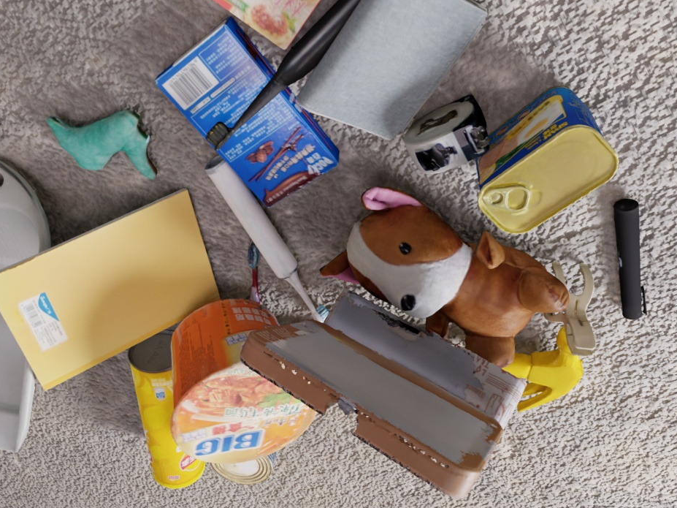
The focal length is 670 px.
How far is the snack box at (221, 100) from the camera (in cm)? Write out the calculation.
Edge pixels: (192, 48), (304, 185)
Actual size parallel to the image plane ≈ 15.8 cm
Apparent size = √((304 - 192)² + (185 - 48)²) = 177 px
Depth = focal length · actual size / apparent size = 670 · 15.8 / 177 = 59.8 cm
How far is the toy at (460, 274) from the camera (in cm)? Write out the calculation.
Edge pixels: (361, 198), (566, 305)
Actual size parallel to the image plane ≈ 21.2 cm
Apparent size = √((566 - 361)² + (305 - 198)²) = 231 px
Depth = focal length · actual size / apparent size = 670 · 21.2 / 231 = 61.5 cm
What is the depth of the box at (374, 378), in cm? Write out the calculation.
Edge pixels: (251, 331), (488, 460)
Actual size parallel to the image plane ≈ 22.0 cm
Apparent size = √((488 - 251)² + (460 - 331)²) = 270 px
Depth = focal length · actual size / apparent size = 670 · 22.0 / 270 = 54.6 cm
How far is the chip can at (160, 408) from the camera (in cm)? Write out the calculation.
Edge pixels: (148, 338), (183, 487)
Actual size parallel to the image plane ≈ 18.8 cm
Apparent size = √((183 - 148)² + (487 - 338)²) = 153 px
Depth = focal length · actual size / apparent size = 670 · 18.8 / 153 = 82.3 cm
